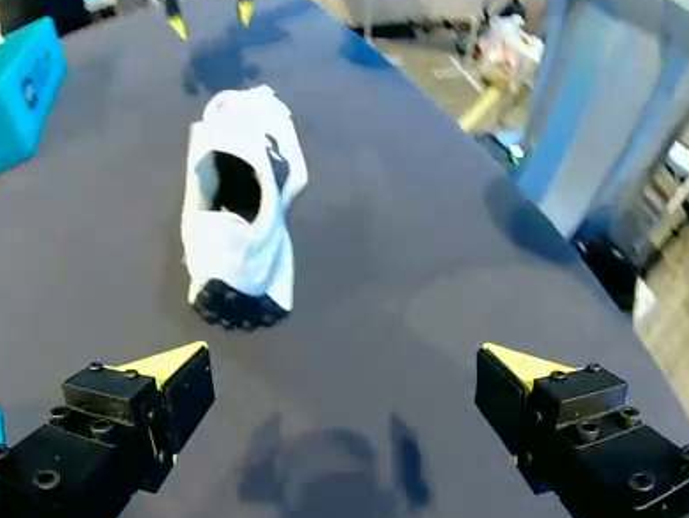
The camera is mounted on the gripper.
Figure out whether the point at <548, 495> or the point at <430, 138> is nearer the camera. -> point at <548, 495>
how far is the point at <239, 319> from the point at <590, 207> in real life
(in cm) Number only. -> 74.2
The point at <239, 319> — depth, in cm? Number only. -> 31.0
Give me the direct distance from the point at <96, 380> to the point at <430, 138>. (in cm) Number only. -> 47.3
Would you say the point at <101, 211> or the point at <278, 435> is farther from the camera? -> point at <101, 211>
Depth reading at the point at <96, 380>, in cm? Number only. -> 6.8
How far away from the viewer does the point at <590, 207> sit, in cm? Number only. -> 68.0
